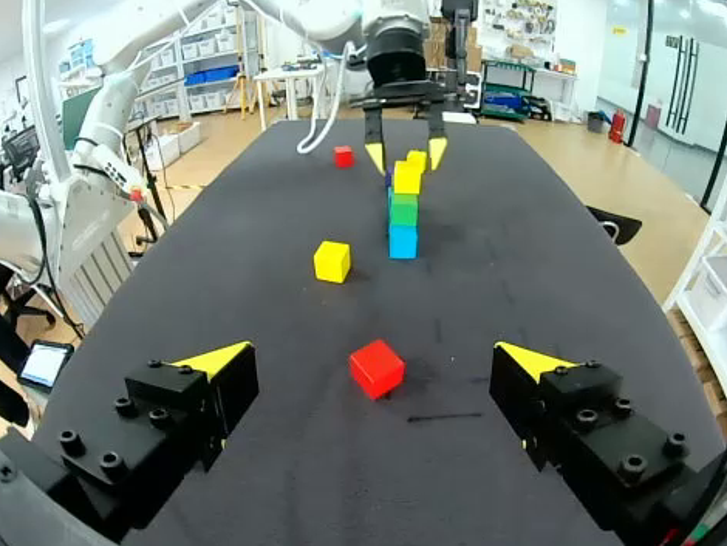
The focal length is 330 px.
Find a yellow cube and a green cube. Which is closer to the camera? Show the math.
Yellow cube: pixel (333, 259), depth: about 33.2 cm
Green cube: pixel (401, 204), depth: about 36.8 cm
Depths: 33.2 < 36.8
Closer to the camera: yellow cube
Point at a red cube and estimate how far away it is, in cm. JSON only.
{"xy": [378, 367], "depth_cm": 22.7}
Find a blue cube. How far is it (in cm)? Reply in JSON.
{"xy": [401, 235], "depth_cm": 37.1}
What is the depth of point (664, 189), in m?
2.465
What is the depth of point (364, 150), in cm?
66.3
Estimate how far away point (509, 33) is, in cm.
376.6
